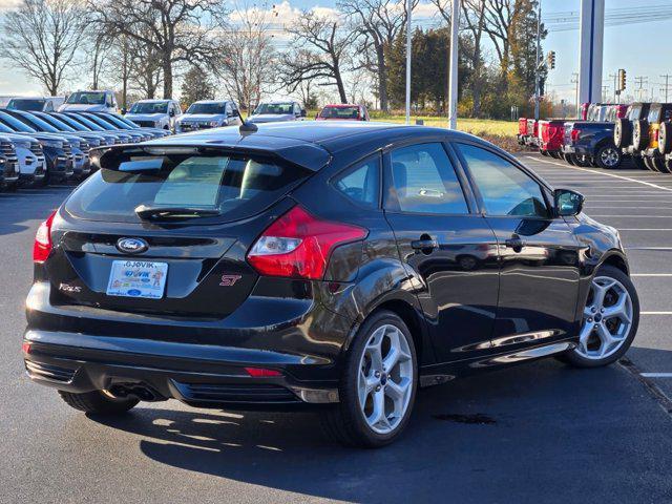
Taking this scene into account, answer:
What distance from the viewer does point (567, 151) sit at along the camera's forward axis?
36375 millimetres

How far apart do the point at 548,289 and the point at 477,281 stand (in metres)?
0.78

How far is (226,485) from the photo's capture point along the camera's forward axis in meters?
4.99

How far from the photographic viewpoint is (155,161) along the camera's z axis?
5562 millimetres

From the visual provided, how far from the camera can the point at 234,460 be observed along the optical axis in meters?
5.37

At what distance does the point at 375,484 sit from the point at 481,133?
166ft

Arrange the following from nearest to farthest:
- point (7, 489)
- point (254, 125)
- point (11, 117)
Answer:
point (7, 489)
point (254, 125)
point (11, 117)

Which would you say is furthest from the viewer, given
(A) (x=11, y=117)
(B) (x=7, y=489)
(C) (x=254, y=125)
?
(A) (x=11, y=117)

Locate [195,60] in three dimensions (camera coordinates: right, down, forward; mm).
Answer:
(-8341, -11402, 66375)

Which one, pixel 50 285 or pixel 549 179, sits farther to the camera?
pixel 549 179

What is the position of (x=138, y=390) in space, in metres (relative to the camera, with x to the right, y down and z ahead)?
(-0.94, 0.65, 5.27)

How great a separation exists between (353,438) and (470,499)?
31.0 inches

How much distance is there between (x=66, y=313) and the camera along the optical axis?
17.6ft

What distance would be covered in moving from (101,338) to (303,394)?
0.99 metres

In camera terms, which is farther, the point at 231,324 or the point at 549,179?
the point at 549,179

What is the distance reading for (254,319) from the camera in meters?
5.00

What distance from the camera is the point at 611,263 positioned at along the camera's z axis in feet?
24.8

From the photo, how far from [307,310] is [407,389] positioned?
91cm

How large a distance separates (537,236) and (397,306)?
4.58ft

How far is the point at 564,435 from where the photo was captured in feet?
19.1

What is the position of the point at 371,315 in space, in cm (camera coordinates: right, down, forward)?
(17, 31, 540)

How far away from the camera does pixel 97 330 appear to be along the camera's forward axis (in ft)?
17.2
